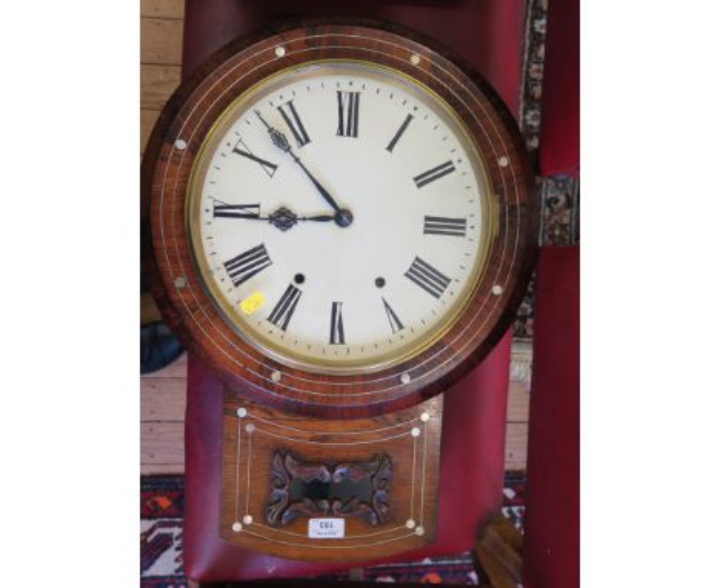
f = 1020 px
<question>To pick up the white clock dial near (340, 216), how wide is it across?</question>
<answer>roughly 29.8 cm</answer>
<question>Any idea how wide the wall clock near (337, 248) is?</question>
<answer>Somewhere near 36.8 cm.</answer>
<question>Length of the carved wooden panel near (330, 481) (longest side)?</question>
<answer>Best guess, 21.9 cm.</answer>
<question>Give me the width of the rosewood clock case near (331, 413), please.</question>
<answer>Close to 34.0 cm.</answer>
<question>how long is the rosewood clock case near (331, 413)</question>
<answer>It measures roughly 52.2 cm.</answer>
